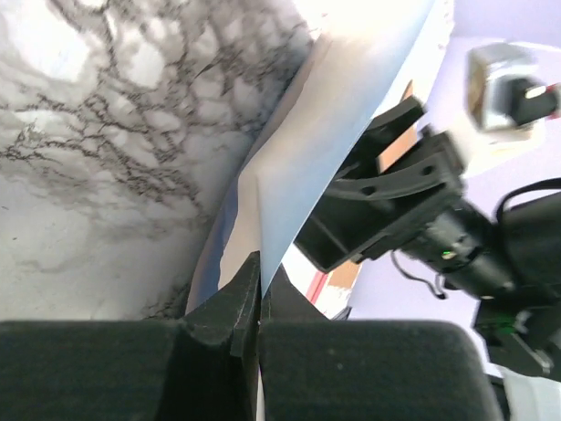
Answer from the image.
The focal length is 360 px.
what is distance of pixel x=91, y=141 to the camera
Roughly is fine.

approx. 6 in

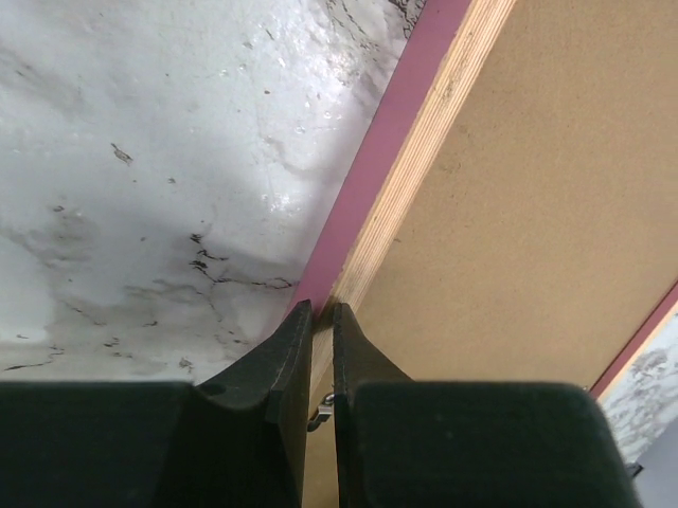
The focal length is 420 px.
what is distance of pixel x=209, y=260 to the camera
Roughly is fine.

approx. 5 in

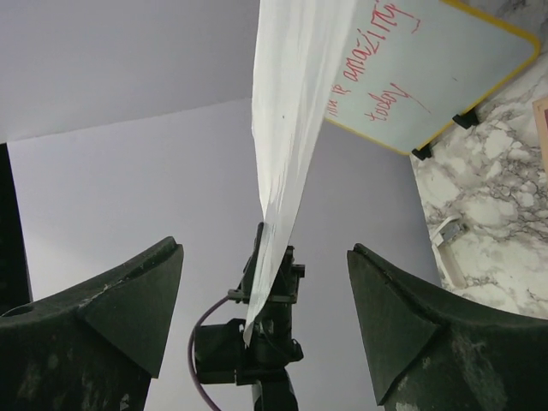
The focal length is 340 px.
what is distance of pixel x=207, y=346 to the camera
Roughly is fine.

approx. 17 in

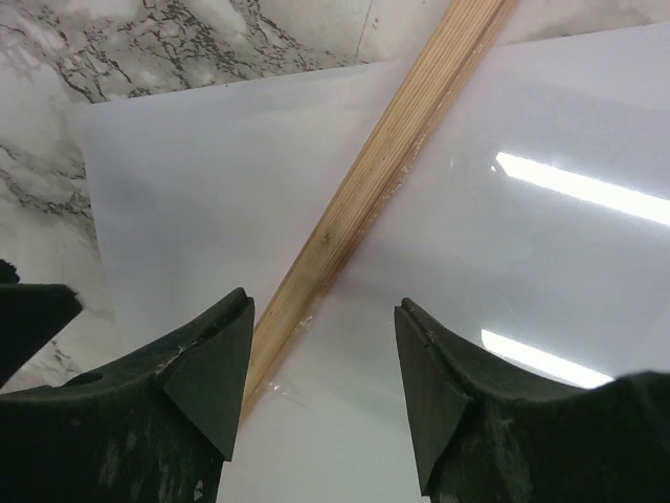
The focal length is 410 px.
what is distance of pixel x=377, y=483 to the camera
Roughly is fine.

approx. 9 in

